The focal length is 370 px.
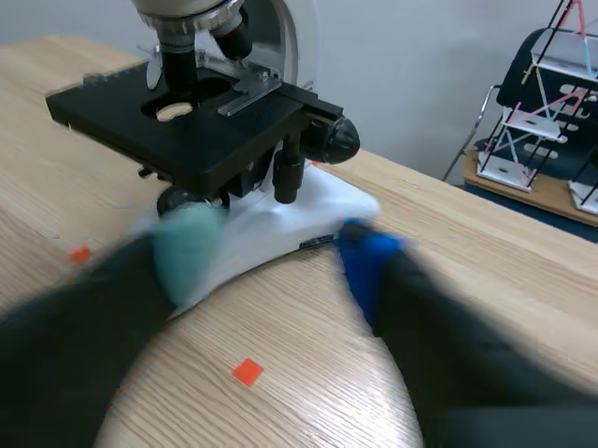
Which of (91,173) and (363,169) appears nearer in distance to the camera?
(91,173)

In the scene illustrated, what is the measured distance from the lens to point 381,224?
1.533ft

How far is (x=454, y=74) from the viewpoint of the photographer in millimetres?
1258

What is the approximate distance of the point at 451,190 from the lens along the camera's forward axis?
1.768ft

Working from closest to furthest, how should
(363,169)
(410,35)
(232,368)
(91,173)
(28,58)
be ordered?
(232,368)
(91,173)
(363,169)
(28,58)
(410,35)

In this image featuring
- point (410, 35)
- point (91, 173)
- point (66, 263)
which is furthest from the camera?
point (410, 35)

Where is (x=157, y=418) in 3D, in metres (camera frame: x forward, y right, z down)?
(0.278, -0.113, 0.151)

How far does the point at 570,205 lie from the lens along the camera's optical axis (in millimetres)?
1034

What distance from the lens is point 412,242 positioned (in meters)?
0.452

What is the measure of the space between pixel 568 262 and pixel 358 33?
3.380ft

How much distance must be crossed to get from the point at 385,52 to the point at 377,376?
118.9cm

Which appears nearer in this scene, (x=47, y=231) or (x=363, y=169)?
(x=47, y=231)

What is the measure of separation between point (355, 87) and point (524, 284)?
109.4 centimetres

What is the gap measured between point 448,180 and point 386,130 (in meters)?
0.376

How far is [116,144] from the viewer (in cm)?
22.4

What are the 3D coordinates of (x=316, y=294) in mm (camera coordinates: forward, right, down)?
(379, 12, 75)

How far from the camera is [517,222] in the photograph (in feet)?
1.663

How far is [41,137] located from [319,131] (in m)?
0.433

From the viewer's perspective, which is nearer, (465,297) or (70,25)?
(465,297)

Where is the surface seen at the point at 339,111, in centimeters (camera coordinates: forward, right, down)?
(28.2, 2.7, -8.5)

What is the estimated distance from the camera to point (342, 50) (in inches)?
49.93

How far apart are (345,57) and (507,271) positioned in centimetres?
106.5

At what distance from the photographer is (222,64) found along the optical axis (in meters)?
0.308
